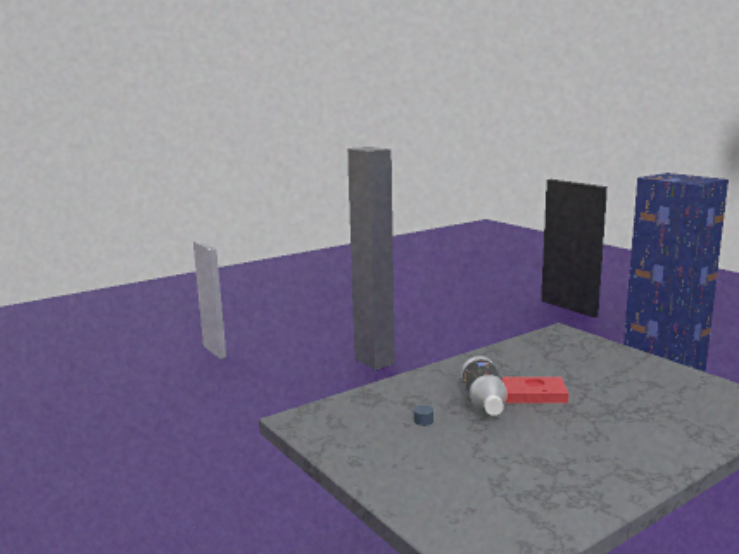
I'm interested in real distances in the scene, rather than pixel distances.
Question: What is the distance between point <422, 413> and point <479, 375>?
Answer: approximately 124 millimetres

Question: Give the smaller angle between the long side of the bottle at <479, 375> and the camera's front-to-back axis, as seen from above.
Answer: approximately 2 degrees

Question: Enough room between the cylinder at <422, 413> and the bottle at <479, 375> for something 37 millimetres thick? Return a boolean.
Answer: true

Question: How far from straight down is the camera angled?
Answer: approximately 74 degrees

